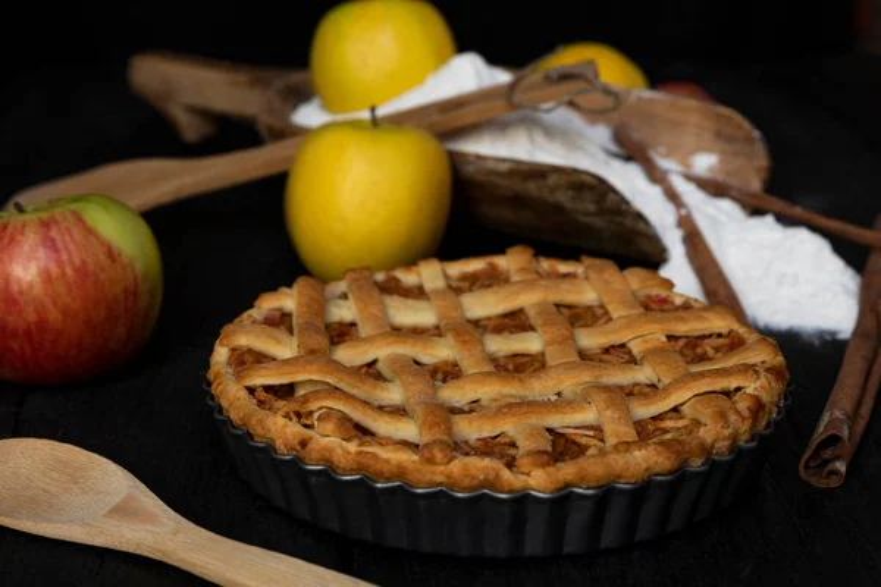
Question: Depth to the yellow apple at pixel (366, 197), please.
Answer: About 0.803 m.

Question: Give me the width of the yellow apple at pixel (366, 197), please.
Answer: About 0.072 m.

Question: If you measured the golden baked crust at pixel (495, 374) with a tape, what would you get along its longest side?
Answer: About 0.218 m.

